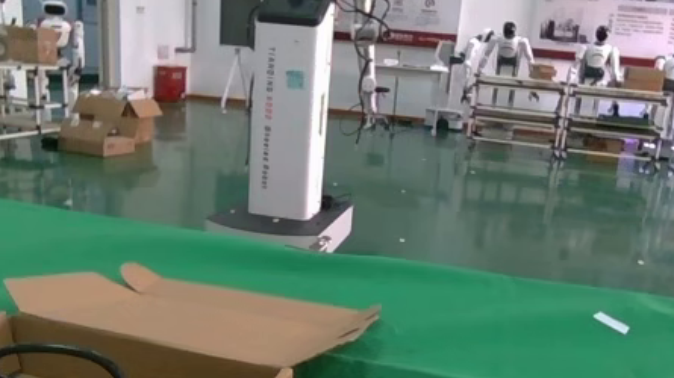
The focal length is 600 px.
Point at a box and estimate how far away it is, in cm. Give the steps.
Position in the image: (639, 79)
Opposite edges: (624, 77), (664, 81)
Span in pixels = √((664 − 624)² + (81 − 77)²) = 40 px
Real span ≈ 36.9 cm
Depth = focal length × real span ÷ span in pixels = 600 × 36.9 ÷ 40 = 553.5 cm
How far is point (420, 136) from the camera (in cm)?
619.7
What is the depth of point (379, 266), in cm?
77.7
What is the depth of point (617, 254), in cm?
335.5
